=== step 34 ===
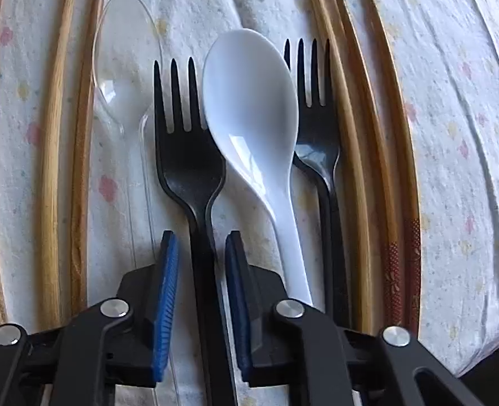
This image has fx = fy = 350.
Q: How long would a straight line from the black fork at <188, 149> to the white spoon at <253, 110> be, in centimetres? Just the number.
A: 2.9
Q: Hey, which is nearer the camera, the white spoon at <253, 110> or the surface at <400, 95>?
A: white spoon at <253, 110>
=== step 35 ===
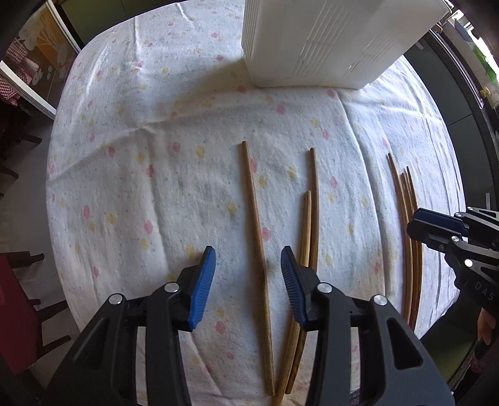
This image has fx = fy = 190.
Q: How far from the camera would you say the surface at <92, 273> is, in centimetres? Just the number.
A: 11.3
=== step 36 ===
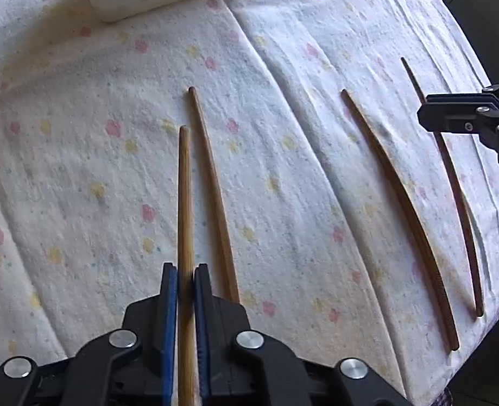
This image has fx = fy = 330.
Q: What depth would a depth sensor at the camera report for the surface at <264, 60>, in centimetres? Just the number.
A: 20.0
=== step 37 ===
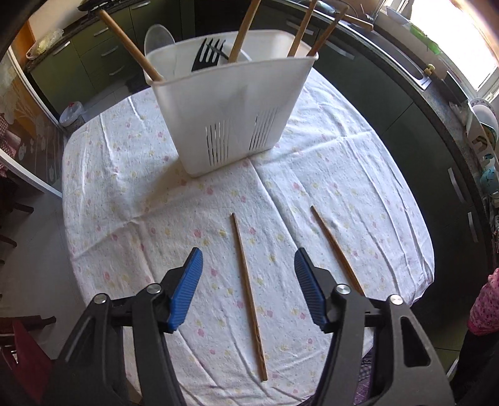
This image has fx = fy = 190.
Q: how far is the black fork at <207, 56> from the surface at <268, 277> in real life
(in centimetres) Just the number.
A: 24.4
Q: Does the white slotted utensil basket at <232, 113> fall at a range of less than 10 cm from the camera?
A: no
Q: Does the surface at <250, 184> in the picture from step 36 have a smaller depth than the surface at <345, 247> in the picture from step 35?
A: no
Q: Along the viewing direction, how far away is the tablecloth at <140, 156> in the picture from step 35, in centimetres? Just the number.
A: 12.8
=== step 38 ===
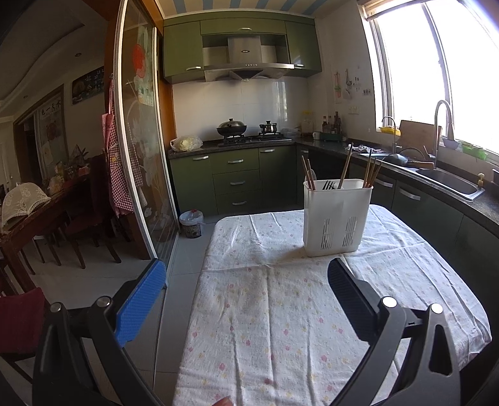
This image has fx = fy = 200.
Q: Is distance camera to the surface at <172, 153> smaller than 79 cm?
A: no
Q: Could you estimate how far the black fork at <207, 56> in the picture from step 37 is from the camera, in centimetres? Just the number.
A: 13.5
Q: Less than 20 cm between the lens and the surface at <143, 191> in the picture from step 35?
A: yes
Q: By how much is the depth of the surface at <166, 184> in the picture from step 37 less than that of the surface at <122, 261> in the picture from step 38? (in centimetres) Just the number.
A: 126.1
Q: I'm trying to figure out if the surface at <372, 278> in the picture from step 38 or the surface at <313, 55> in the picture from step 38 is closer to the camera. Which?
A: surface at <372, 278> in the picture from step 38
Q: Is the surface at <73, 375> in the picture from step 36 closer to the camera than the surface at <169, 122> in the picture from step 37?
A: yes
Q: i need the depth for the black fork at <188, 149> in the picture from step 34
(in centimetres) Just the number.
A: 12.8
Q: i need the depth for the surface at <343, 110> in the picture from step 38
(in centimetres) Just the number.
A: 176.4
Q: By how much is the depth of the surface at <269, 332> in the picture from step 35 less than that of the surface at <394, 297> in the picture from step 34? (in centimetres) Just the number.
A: 2.6
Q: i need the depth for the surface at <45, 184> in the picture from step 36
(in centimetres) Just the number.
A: 15.1
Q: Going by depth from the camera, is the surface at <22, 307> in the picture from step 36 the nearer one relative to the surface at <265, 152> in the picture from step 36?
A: yes
